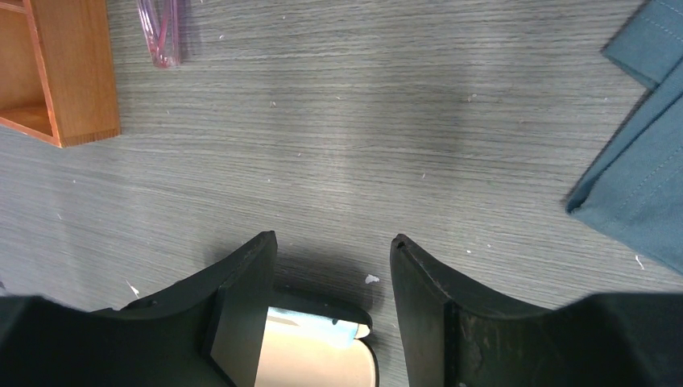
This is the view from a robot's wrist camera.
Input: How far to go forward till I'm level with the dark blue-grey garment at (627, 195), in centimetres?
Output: ~1.7 cm
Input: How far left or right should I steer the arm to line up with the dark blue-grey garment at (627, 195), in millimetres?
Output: 133 mm right
